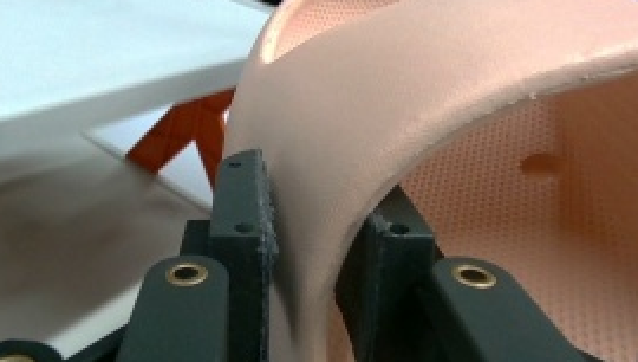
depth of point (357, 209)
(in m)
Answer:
0.080 m.
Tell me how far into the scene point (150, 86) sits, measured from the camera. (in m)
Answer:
0.175 m.
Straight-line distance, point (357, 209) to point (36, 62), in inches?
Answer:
5.7 in.
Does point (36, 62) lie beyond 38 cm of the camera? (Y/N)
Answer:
N.
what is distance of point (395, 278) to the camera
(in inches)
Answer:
3.0 in.
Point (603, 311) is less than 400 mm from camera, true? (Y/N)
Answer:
Y.
